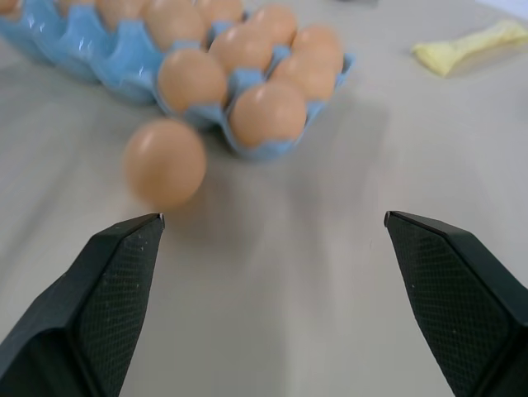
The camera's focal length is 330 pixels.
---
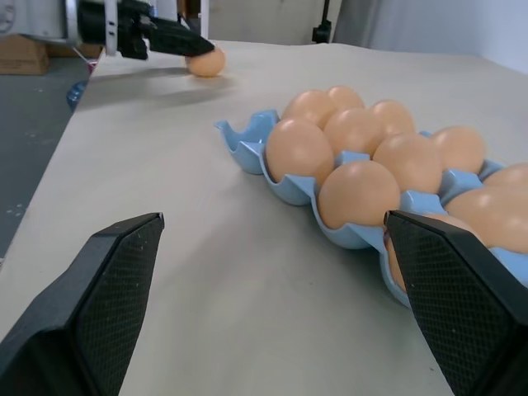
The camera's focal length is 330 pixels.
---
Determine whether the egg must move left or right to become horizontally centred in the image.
left
